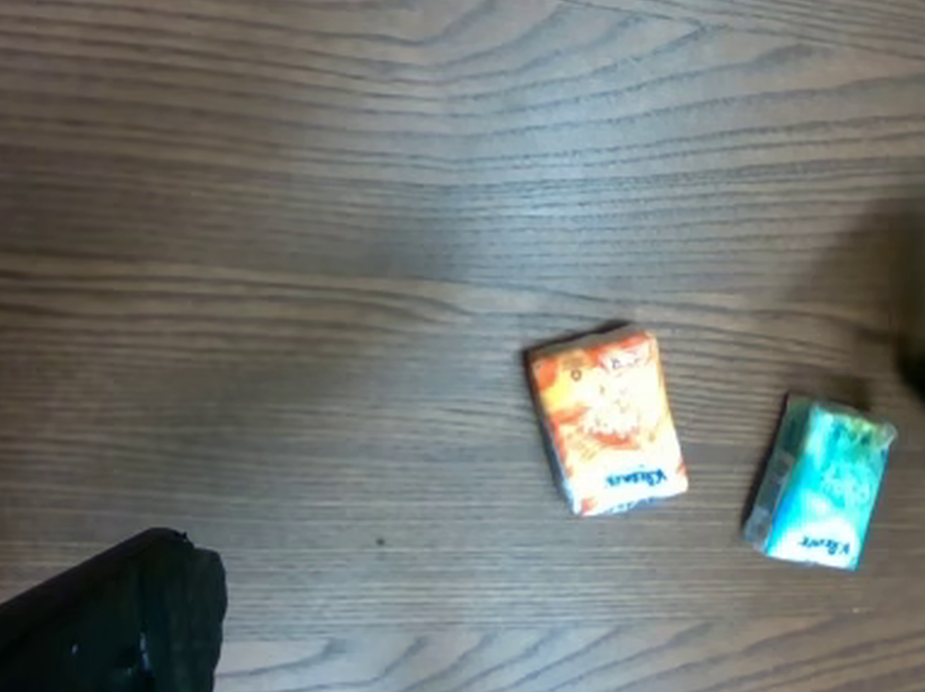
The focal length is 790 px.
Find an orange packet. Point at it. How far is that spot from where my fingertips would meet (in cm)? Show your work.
Where the fingertips would meet: at (575, 580), depth ~ 9.5 cm
Orange packet: at (596, 373), depth ~ 32.5 cm
Ahead = object depth - fingertip depth = 32.5 - 9.5 = 23.0 cm
Right of the fingertips ~ 0.7 cm
Down from the fingertips ~ -0.4 cm
Total distance = sqrt(ahead**2 + right**2 + down**2) = sqrt(23.0**2 + 0.7**2 + (-0.4)**2) = 23.0 cm
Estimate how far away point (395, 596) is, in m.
0.350
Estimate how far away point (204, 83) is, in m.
0.300
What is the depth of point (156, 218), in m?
0.303
